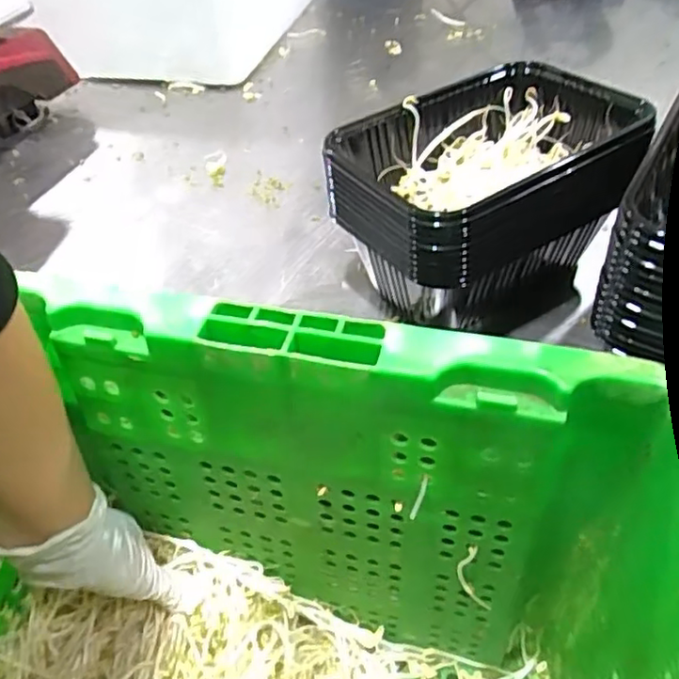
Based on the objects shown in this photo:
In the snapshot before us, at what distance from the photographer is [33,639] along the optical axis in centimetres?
39.3

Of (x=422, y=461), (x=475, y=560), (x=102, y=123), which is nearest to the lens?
(x=422, y=461)

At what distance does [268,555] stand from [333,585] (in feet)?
0.170

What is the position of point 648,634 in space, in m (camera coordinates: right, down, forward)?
(0.136, 0.130, 0.284)

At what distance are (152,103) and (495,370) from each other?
55.9 cm

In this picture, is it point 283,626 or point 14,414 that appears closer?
point 14,414

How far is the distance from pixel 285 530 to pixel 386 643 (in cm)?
13.4

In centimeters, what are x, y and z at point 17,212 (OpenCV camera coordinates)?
(-28.0, -11.1, 56.1)

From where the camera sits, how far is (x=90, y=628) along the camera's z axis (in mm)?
414

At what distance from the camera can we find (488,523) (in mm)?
353

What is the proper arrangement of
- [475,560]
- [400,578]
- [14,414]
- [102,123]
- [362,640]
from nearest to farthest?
[14,414]
[475,560]
[400,578]
[362,640]
[102,123]

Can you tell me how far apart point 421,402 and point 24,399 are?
0.605 ft

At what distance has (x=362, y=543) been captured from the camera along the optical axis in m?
0.402

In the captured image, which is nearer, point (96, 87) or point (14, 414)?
point (14, 414)

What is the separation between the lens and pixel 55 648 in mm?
401

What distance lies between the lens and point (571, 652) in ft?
1.404

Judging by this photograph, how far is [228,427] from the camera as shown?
14.01 inches

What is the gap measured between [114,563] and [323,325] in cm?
19.4

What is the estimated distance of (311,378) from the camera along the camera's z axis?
30.9cm

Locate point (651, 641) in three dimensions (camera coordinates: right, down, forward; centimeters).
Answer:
(13.5, 13.1, 27.9)

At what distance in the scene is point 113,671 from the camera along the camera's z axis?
0.400 m

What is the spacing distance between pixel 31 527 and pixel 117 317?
0.118 m

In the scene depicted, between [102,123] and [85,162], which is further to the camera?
[102,123]
